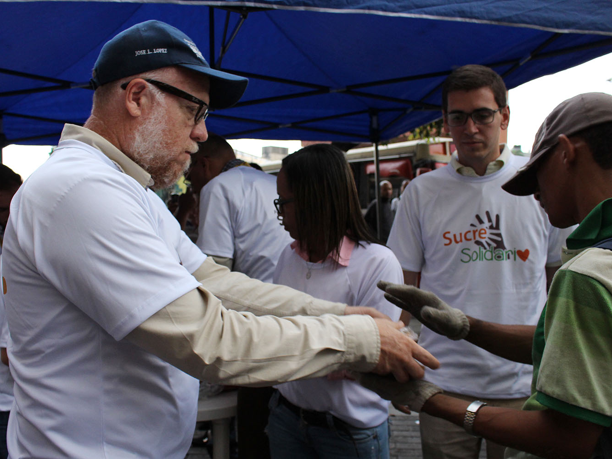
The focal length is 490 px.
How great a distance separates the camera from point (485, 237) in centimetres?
253

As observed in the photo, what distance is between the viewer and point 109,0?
2018mm

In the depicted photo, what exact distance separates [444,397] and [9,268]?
1.31 metres

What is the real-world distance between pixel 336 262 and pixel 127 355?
42.1 inches

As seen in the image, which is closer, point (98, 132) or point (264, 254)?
point (98, 132)

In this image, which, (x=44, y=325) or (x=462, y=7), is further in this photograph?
(x=462, y=7)

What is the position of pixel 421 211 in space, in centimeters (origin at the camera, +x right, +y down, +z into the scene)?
(64, -10, 272)

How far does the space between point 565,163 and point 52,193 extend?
1408 millimetres

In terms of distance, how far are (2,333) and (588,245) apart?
96.7 inches

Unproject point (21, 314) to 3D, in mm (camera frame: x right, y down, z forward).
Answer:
(-752, 226, 1330)

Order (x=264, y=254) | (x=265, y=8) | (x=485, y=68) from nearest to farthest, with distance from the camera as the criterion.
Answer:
(x=265, y=8) < (x=485, y=68) < (x=264, y=254)

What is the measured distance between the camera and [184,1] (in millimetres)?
2062

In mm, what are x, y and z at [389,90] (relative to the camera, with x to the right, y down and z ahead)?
(833, -1387, 4911)

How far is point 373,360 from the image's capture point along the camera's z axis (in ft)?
4.72

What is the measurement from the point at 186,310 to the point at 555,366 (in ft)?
3.01

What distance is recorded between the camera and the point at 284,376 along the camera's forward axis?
1.34 m

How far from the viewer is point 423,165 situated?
35.7 feet

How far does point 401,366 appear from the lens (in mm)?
1505

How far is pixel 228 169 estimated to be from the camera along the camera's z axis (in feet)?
12.0

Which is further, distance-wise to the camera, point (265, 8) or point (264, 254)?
point (264, 254)

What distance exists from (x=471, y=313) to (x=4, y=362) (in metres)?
2.28

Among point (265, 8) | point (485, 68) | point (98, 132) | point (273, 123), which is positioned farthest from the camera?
point (273, 123)

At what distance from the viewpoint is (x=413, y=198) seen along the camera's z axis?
2756 mm
